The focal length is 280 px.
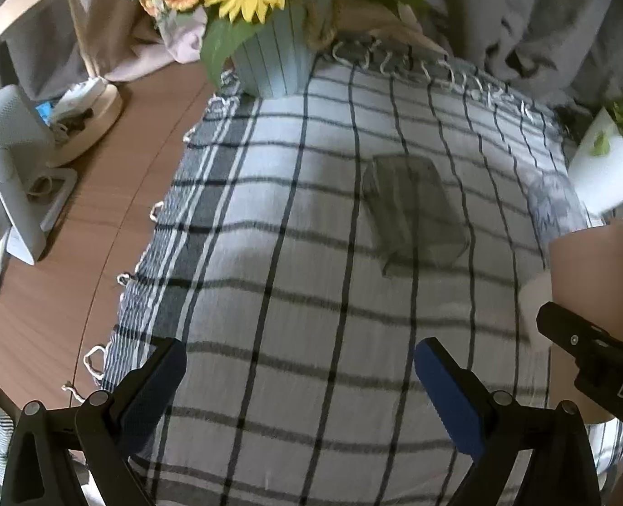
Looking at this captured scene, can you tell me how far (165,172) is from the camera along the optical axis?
0.893 ft

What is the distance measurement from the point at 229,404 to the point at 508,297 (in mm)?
270

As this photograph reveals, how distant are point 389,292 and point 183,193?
0.215 m

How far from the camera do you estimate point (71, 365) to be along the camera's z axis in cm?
17.9

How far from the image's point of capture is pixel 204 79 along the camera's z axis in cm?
35.7

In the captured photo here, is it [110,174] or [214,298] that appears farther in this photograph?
[110,174]

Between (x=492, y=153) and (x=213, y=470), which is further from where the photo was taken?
(x=492, y=153)

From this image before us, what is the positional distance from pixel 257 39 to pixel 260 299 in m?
0.267

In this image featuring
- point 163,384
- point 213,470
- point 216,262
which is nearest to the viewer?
point 163,384

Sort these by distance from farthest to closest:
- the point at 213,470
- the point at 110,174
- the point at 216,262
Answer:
the point at 110,174 > the point at 216,262 > the point at 213,470

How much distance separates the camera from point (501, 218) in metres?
0.263

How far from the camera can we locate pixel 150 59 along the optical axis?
36.6cm

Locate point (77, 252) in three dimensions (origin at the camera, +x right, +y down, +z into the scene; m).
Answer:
(-0.257, -0.003, 0.228)

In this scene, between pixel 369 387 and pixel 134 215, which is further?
pixel 134 215

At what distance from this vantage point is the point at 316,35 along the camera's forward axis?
24.7cm

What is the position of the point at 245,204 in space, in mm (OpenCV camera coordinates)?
(-60, -44, 248)

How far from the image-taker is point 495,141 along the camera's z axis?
1.045 ft

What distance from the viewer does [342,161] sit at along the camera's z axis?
0.911 ft

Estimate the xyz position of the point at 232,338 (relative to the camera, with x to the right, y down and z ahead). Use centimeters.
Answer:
(-6.0, 6.6, 20.1)

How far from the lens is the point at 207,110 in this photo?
31.0cm

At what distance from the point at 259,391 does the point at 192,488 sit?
0.348 feet

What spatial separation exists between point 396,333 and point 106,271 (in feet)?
0.901

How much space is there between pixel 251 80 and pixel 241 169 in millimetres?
138
